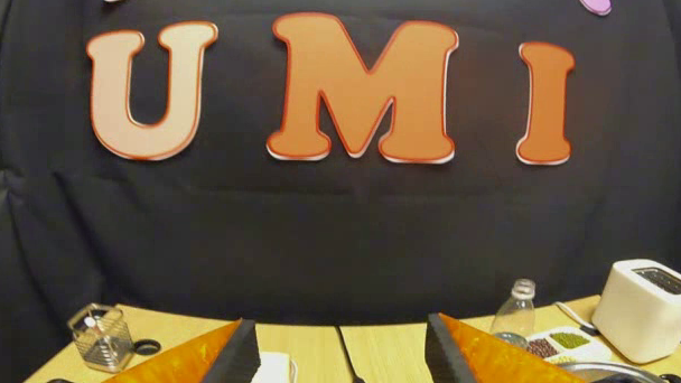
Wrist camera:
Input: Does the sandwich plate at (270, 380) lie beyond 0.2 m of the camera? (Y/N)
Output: Y.
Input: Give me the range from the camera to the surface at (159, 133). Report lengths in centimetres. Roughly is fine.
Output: 60 cm.
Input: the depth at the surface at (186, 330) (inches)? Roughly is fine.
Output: 23 in.
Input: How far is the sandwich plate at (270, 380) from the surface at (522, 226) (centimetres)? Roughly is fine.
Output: 58 cm.
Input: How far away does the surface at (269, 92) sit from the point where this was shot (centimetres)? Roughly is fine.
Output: 60 cm.
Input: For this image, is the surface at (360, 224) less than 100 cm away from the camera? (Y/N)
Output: Y.
